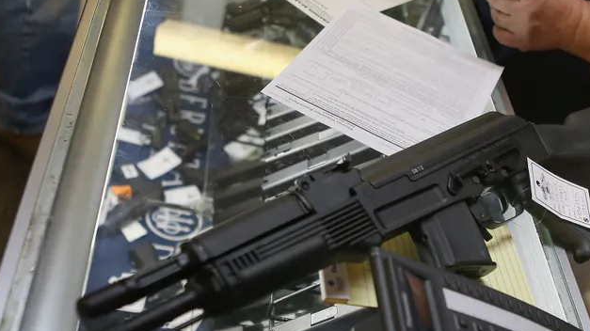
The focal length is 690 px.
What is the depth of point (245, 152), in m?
0.840
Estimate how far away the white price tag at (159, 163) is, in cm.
77.4
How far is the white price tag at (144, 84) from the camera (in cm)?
79.1
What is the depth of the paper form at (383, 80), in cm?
86.8
